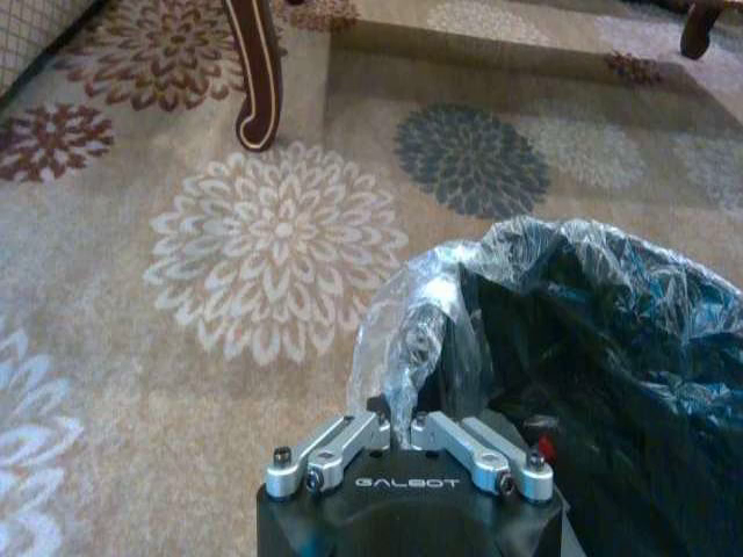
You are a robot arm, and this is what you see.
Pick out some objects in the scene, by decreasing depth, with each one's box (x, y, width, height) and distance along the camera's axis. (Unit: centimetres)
wooden furniture: [223, 0, 59, 151]; 65.8 cm
beige floral carpet: [0, 0, 743, 556]; 56.7 cm

